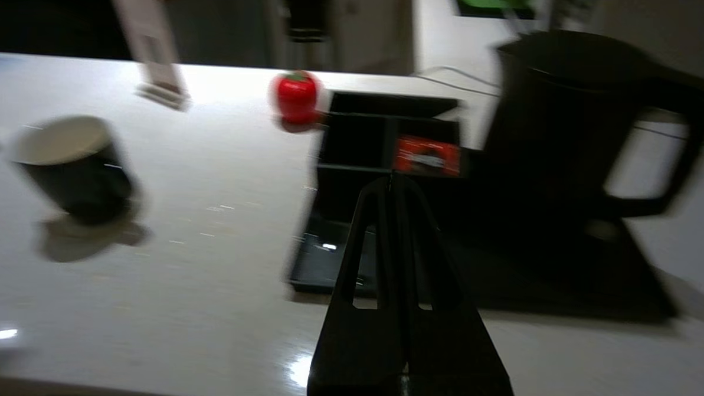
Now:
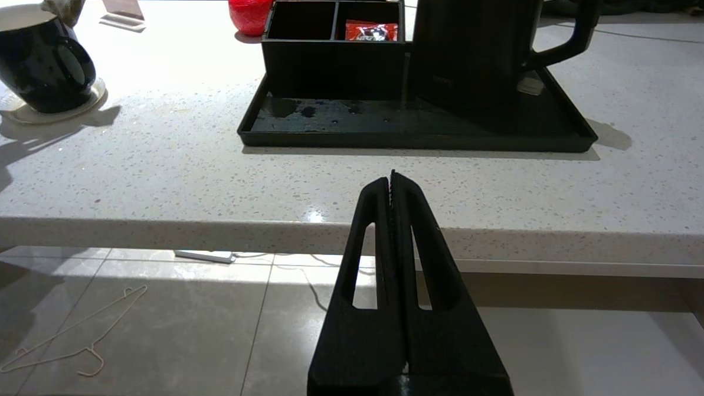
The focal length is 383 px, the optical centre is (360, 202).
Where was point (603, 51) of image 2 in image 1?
hidden
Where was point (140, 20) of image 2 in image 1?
[181, 95]
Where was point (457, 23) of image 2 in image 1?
[525, 171]
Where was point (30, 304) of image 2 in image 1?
hidden
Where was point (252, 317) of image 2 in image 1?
hidden
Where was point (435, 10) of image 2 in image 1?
[501, 153]
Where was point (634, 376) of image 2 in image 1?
out of view
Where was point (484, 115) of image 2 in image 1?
[547, 263]
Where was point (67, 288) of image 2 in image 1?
hidden
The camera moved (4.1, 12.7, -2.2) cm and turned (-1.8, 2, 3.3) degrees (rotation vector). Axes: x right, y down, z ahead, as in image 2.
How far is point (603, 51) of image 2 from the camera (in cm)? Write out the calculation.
Match in image 1: hidden, so can't triangulate
Depth by eye ≈ 53.7 cm
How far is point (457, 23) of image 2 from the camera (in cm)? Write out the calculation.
Match in image 1: (525, 171)
Lens distortion: small
Corrected for the turn = (525, 171) rotated by (1.8, -2, -3.3) degrees = (508, 150)
Parallax in y = 150 - 23 = 127 px
Pixels from centre = 150 - 202 = -52 px
Depth = (focal length · move down - pixels from centre · move ahead) / parallax = (383 · 12.7 - (-52) · (-2.2)) / 127 = (4864.1 - 114.4) / 127 = 4749.7 / 127 = 37.4 cm
